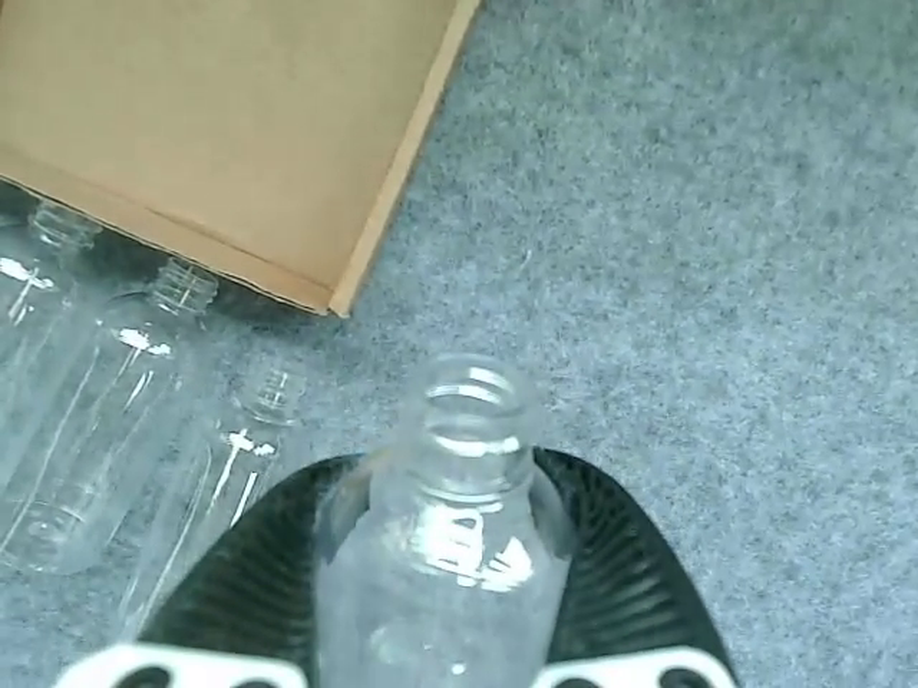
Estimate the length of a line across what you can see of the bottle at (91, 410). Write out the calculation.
Actual size ≈ 5.4 cm
Opposite edges: (30, 384), (167, 443)
Apparent size = √((167 - 30)² + (443 - 384)²) = 149 px
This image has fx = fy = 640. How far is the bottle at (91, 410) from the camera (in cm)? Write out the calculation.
Depth = focal length × actual size / apparent size = 640 × 5.4 / 149 = 23.2 cm
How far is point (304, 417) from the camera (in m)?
0.246
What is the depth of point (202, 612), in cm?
8.0
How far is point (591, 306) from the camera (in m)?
0.243
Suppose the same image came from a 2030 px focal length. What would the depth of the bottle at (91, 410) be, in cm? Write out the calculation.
Depth = focal length × actual size / apparent size = 2030 × 5.4 / 149 = 73.6 cm
